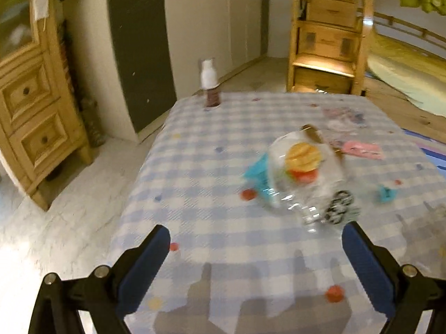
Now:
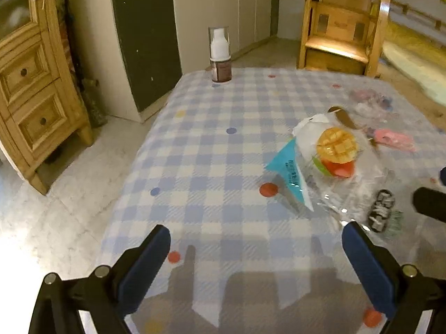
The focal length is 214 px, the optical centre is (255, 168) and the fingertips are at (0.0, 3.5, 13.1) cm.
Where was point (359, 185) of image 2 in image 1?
[320, 188]
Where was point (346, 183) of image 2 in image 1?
[309, 187]
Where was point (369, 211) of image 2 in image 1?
[327, 208]
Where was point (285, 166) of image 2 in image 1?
[259, 175]
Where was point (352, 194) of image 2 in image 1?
[313, 196]
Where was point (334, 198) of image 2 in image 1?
[298, 199]
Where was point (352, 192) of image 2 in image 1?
[314, 194]
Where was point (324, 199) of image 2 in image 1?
[289, 199]
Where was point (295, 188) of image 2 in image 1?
[267, 192]
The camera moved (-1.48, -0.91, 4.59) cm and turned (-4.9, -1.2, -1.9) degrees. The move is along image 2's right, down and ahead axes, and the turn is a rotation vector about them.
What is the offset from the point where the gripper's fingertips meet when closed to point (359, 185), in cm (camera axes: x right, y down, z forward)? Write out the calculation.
Same point in image 1: (320, 188)
Lens distortion: too large to triangulate
Estimated depth ≈ 15.3 cm
Right of the camera ≈ 8.0 cm
Down from the camera ≈ 1.3 cm
Offset = (right, down, depth) - fingertips = (8.0, 1.3, 15.3) - (0.0, 3.5, 13.1) = (8.0, -2.2, 2.2) cm
Is that point where the fingertips would close? no
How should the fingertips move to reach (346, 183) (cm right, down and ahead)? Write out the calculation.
Same point in image 1: (309, 187)
Lens distortion: too large to triangulate
Estimated depth ≈ 15.4 cm
Right of the camera ≈ 7.0 cm
Down from the camera ≈ 1.1 cm
Offset = (right, down, depth) - fingertips = (7.0, 1.1, 15.4) - (0.0, 3.5, 13.1) = (7.0, -2.4, 2.3) cm
Is that point where the fingertips would close? no
